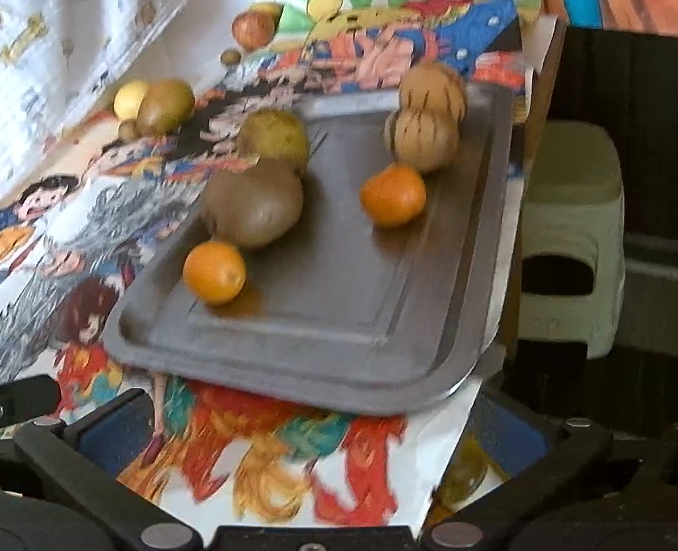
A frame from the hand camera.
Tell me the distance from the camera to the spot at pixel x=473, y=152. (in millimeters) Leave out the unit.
318
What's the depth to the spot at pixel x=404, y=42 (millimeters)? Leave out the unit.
463
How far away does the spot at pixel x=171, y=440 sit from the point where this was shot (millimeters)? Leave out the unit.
209
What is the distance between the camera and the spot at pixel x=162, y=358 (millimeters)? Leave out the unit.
232
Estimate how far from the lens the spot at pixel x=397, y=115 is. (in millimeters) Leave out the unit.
292
